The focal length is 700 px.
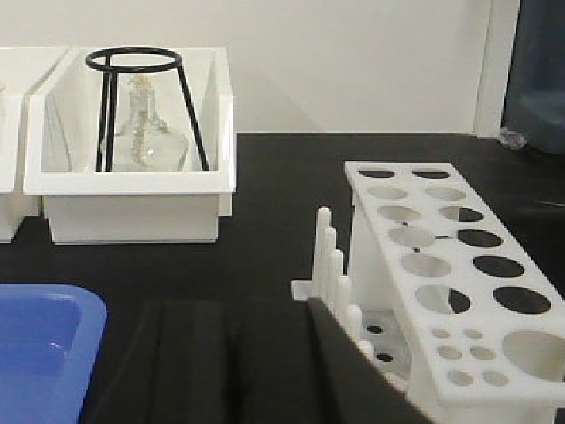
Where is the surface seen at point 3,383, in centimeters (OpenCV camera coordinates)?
(-15.6, 9.6, 38.8)

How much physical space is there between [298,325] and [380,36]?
0.70 m

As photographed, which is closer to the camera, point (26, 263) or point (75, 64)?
point (26, 263)

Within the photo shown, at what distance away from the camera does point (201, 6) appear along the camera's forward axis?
0.73 m

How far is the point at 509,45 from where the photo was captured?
0.77 meters

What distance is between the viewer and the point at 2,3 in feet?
2.33

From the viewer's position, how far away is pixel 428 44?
775mm

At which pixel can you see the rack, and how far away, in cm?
(473, 273), 32.8 cm

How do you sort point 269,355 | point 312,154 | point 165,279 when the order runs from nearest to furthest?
point 269,355, point 165,279, point 312,154

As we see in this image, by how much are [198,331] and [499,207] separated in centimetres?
56.9

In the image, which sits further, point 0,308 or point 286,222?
point 286,222

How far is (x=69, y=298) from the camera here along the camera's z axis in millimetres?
413

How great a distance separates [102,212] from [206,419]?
0.46 metres

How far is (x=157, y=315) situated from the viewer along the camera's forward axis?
0.11 m

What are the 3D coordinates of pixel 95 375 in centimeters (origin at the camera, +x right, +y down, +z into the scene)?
(-10.8, 9.4, 40.2)

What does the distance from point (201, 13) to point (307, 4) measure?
0.12 metres

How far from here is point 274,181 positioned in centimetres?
66.7

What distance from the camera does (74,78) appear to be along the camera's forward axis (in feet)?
2.04
